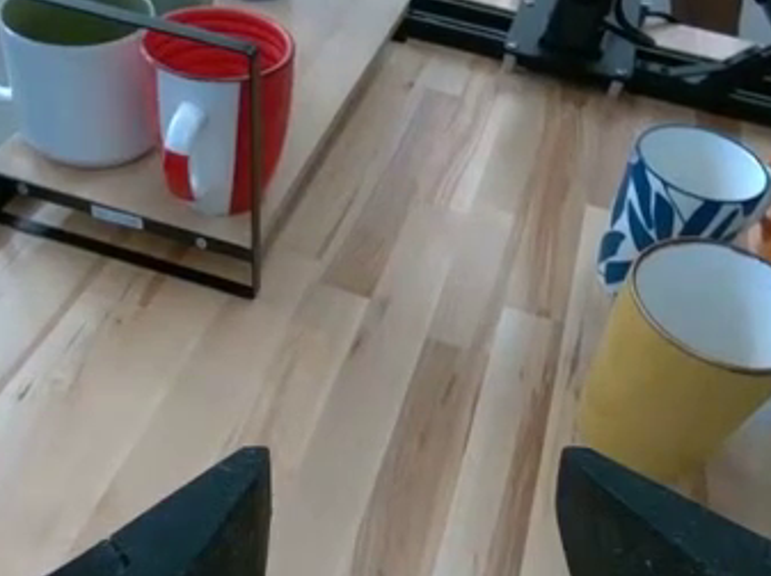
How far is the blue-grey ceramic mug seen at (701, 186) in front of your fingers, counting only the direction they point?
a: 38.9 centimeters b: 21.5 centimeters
a: 38.9 centimeters
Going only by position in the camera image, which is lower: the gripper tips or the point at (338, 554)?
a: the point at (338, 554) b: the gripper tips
a: the point at (338, 554)
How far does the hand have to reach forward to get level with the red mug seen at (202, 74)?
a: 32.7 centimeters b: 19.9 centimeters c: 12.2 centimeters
a: 32.7 centimeters
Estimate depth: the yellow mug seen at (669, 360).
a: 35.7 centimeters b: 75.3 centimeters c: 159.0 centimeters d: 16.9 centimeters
a: 35.7 centimeters
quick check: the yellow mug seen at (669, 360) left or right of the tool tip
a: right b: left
a: right
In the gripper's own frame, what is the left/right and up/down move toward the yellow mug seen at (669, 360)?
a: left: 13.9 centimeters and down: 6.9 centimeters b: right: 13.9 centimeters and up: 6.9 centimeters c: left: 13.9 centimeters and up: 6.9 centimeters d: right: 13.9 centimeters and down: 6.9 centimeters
d: right: 13.9 centimeters and down: 6.9 centimeters
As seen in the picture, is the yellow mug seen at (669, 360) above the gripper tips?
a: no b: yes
b: yes
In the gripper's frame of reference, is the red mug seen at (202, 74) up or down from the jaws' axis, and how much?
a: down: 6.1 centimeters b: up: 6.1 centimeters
b: up: 6.1 centimeters
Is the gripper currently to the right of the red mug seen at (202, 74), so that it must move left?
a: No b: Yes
b: Yes
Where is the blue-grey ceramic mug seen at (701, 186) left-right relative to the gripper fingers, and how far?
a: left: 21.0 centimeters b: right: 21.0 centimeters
b: right: 21.0 centimeters
